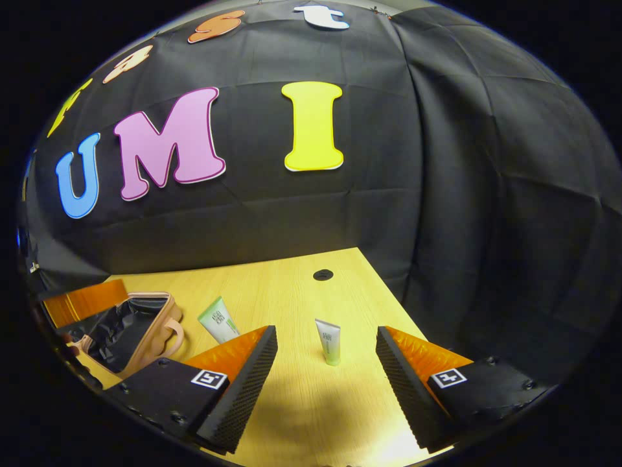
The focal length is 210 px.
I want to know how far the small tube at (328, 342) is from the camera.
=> Approx. 0.239m
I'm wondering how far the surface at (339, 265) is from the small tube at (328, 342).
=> Approx. 0.362m
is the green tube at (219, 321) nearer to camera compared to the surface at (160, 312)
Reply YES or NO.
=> YES
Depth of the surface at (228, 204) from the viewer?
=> Approx. 0.541m
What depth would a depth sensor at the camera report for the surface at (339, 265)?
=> Approx. 0.592m
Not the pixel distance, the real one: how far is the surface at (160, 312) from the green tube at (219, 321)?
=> Approx. 0.201m
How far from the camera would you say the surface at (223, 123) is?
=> Approx. 0.433m
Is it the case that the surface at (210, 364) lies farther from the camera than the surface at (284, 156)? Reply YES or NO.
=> NO
